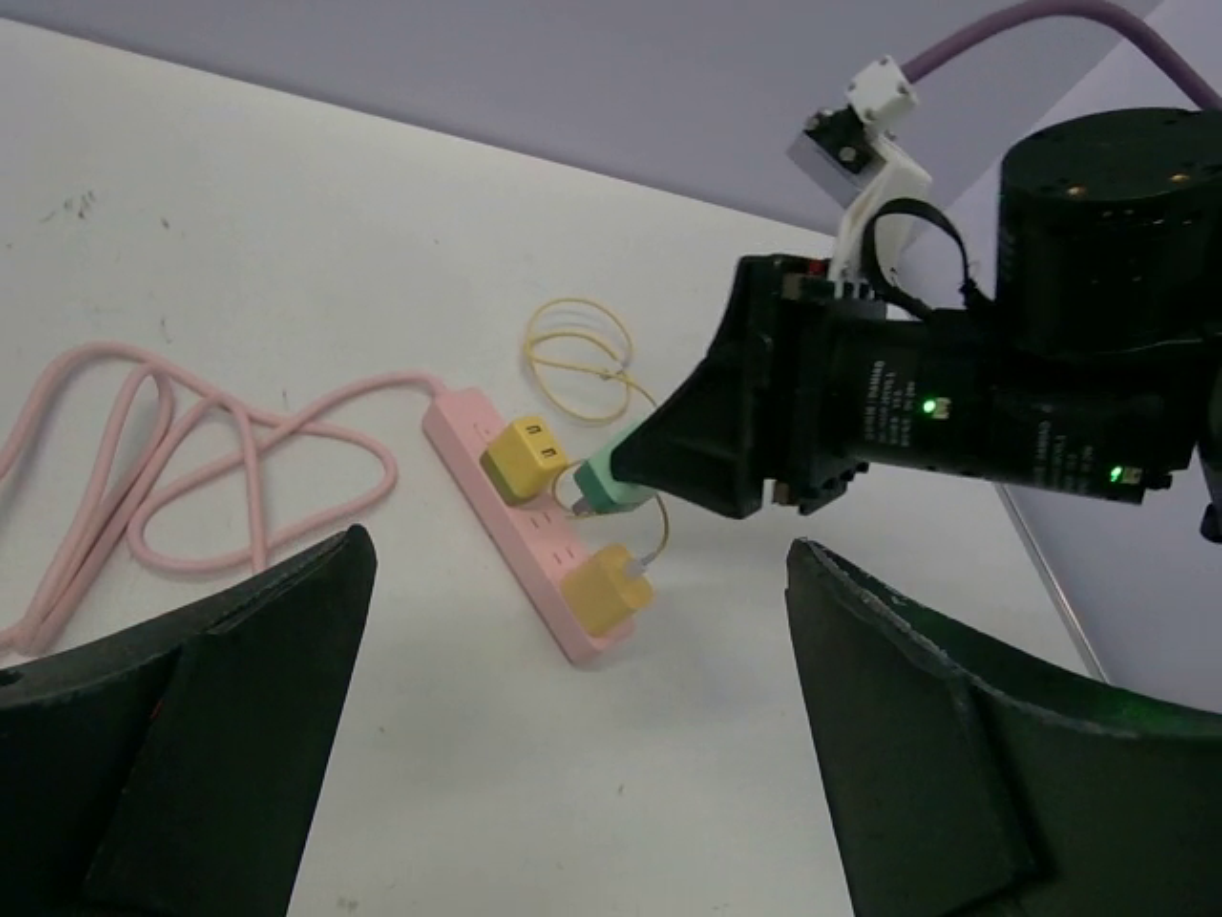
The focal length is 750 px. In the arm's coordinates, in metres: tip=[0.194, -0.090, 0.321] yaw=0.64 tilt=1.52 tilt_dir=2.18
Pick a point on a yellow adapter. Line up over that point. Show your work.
Yellow adapter: at (608, 587)
Going straight down, the gripper lands at: (310, 817)
Offset right in the image: about 0.129 m
Offset up in the image: about 0.128 m
Image right, in the arm's axes = (cos(yaw), sin(yaw)) = (cos(0.64), sin(0.64)) = (0.802, 0.597)
Image up, in the arm's axes = (-sin(yaw), cos(yaw)) = (-0.597, 0.802)
Move = offset right * image right + offset up * image up = 0.129 * (0.802, 0.597) + 0.128 * (-0.597, 0.802) = (0.027, 0.180) m
Goal = tip + move = (0.194, -0.090) + (0.027, 0.180) = (0.221, 0.090) m
Distance to move = sqrt(0.027^2 + 0.180^2) = 0.182 m
Lined up to begin with (within 0.02 m)? 0.182 >= 0.02, so no
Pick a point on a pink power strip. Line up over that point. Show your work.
Pink power strip: at (537, 539)
Going straight down, the gripper lands at: (310, 817)
Offset right in the image: about 0.096 m
Offset up in the image: about 0.171 m
Image right, in the arm's axes = (cos(yaw), sin(yaw)) = (cos(0.64), sin(0.64)) = (0.802, 0.597)
Image up, in the arm's axes = (-sin(yaw), cos(yaw)) = (-0.597, 0.802)
Move = offset right * image right + offset up * image up = 0.096 * (0.802, 0.597) + 0.171 * (-0.597, 0.802) = (-0.025, 0.194) m
Goal = tip + move = (0.194, -0.090) + (-0.025, 0.194) = (0.169, 0.104) m
Distance to move = sqrt((-0.025)^2 + 0.194^2) = 0.196 m
Lined up to begin with (within 0.02 m)? 0.196 >= 0.02, so no
